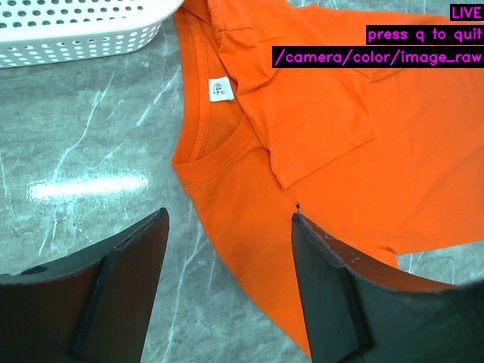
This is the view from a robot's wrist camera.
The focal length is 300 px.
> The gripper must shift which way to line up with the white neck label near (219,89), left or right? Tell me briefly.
For the white neck label near (219,89), it's left.
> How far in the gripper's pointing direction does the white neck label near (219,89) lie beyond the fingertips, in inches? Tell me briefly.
8.0 inches.
